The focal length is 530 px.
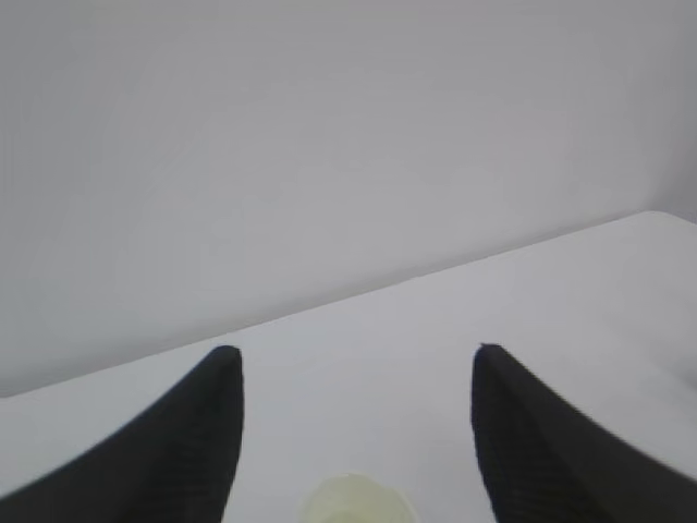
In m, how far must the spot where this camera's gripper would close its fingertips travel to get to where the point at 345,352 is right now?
0.42

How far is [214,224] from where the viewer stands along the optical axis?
505 millimetres

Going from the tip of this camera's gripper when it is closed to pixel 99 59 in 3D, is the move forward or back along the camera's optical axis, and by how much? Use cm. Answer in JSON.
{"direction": "forward", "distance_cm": 27.2}

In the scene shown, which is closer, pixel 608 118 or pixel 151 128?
pixel 151 128

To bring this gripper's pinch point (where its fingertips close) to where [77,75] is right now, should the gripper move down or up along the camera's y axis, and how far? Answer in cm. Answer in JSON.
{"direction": "up", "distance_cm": 15.3}

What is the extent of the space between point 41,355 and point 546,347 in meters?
0.48

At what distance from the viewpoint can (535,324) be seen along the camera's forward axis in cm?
58.9

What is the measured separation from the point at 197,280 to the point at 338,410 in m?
0.19

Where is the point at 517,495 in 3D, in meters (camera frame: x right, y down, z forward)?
(0.029, 0.043, 0.092)

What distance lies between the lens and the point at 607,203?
800mm

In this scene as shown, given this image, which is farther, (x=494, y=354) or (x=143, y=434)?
(x=494, y=354)

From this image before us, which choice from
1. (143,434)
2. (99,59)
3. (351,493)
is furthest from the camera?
(99,59)

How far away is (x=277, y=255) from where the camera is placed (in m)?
0.56

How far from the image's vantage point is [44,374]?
497 mm

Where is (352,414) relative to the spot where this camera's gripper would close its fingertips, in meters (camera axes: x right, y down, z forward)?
(0.001, 0.116, 0.344)

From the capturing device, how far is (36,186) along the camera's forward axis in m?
0.41

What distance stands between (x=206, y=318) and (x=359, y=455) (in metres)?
0.22

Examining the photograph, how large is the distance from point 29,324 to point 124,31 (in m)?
0.26

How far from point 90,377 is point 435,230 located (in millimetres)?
402

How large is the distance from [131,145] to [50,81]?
2.80 inches

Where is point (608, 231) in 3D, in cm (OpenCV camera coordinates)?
(38.4, -1.8, 79.9)

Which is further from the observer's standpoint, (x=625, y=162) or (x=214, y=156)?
(x=625, y=162)

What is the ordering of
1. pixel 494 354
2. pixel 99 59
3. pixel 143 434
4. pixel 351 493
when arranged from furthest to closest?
pixel 99 59
pixel 351 493
pixel 494 354
pixel 143 434

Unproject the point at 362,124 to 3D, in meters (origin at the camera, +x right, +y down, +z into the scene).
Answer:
(0.013, -0.117, 0.527)

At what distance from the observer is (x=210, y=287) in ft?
1.77

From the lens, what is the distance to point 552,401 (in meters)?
0.09

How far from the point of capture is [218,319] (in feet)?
1.85
